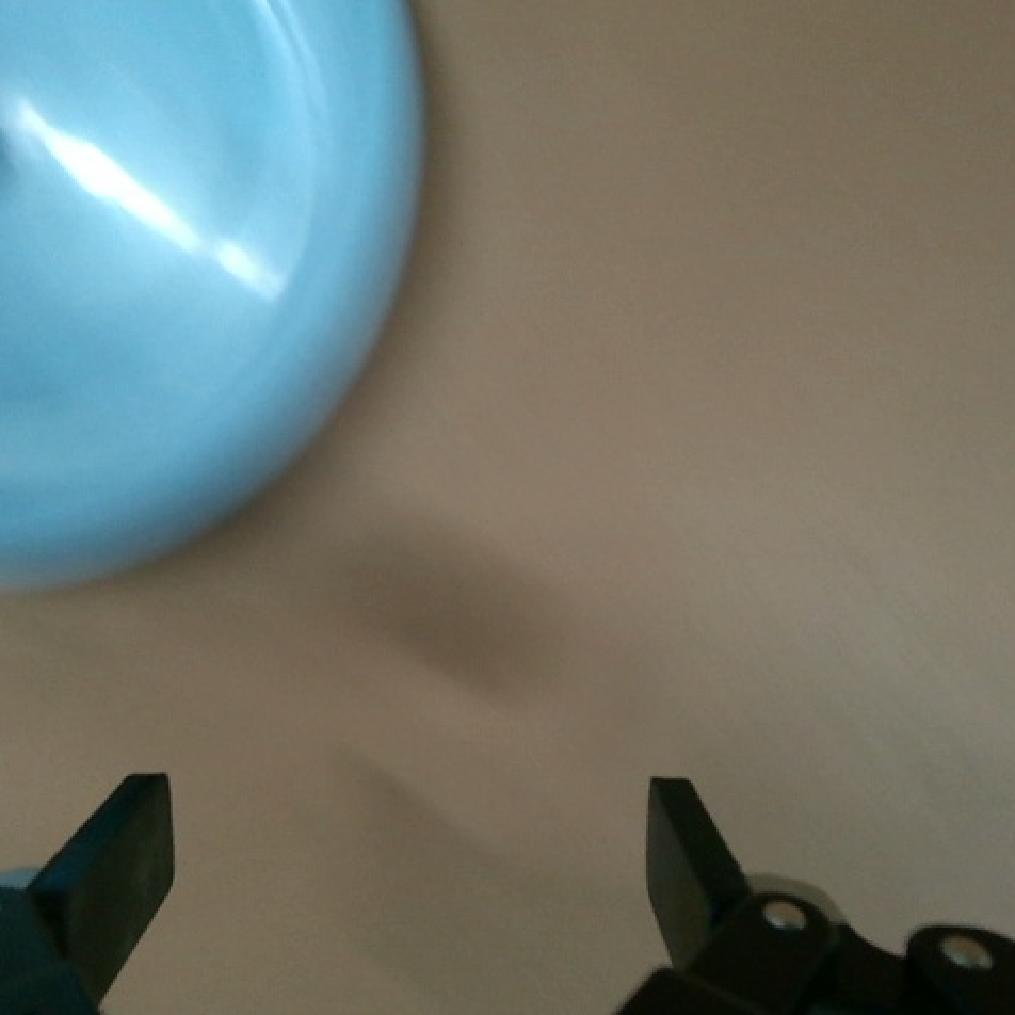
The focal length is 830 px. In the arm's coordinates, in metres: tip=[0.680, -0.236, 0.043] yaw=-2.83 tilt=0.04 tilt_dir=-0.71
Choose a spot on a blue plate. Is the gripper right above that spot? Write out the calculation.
Blue plate: at (92, 231)
Where the gripper would land: (423, 750)
Gap right in the image ~ -0.075 m
Gap up in the image ~ 0.128 m
Image right, in the arm's axes = (cos(yaw), sin(yaw)) = (cos(-2.83), sin(-2.83)) = (-0.952, -0.307)
Image up, in the arm's axes = (-sin(yaw), cos(yaw)) = (0.307, -0.952)
Move = gap right * image right + gap up * image up = -0.075 * (-0.952, -0.307) + 0.128 * (0.307, -0.952) = (0.111, -0.099) m
Target = tip + move = (0.680, -0.236) + (0.111, -0.099) = (0.791, -0.335) m
Length of the move = sqrt(0.111**2 + (-0.099)**2) = 0.149 m
Lined up (within 0.02 m)? 0.149 >= 0.02, so no
